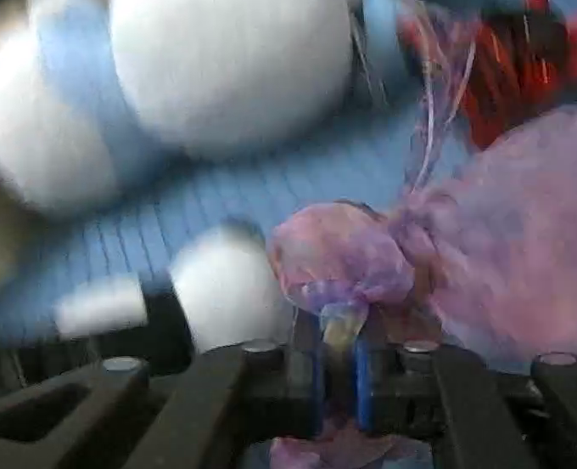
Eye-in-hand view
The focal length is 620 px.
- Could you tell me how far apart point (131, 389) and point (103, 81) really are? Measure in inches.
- About 10.0 inches
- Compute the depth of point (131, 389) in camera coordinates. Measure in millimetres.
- About 85 millimetres
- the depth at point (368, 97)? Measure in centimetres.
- About 35.0 centimetres
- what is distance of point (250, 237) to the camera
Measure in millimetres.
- About 257 millimetres
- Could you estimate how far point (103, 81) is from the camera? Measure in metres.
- About 0.308 metres
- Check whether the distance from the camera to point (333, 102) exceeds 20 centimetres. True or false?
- True
